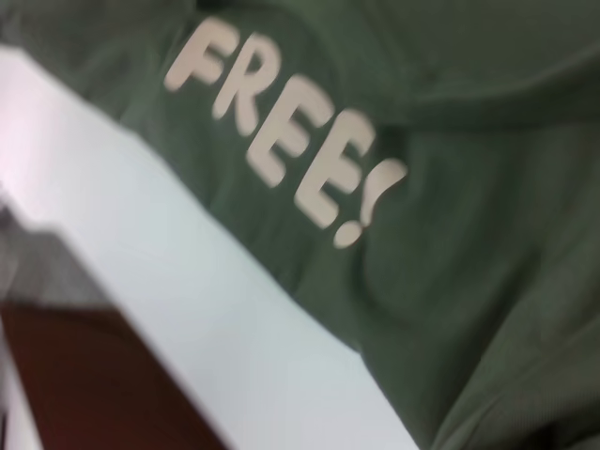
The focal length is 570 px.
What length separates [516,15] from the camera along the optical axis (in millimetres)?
226

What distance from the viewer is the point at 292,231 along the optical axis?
27.3 centimetres

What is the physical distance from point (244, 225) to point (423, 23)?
126 mm

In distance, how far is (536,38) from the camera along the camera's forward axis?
0.22m

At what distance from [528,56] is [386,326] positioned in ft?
0.39

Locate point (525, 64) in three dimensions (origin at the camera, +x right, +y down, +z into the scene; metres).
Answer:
(0.087, -0.062, 0.222)

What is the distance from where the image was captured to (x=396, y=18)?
0.847 feet

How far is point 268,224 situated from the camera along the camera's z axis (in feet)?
0.92

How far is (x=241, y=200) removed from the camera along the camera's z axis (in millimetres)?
290

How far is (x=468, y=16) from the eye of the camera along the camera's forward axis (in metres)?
0.24

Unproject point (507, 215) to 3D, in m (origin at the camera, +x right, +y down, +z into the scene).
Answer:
(0.080, -0.004, 0.219)

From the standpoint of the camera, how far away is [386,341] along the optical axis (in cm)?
23.2

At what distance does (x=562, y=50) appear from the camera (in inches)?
8.45

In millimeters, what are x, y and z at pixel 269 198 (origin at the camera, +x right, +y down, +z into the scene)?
(-15, -13, 283)

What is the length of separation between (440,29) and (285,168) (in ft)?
0.31
